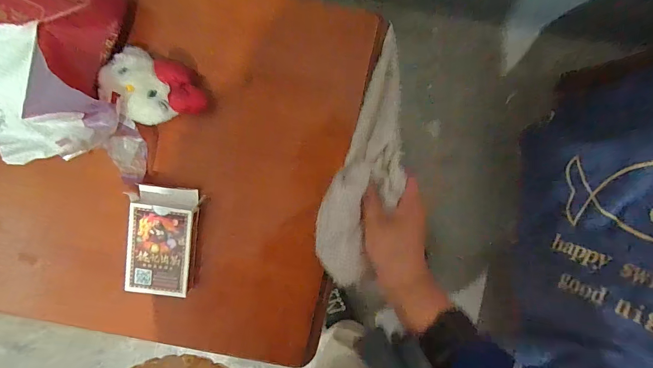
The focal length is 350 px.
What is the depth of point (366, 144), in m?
0.319
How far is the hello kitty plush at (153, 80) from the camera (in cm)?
31.4
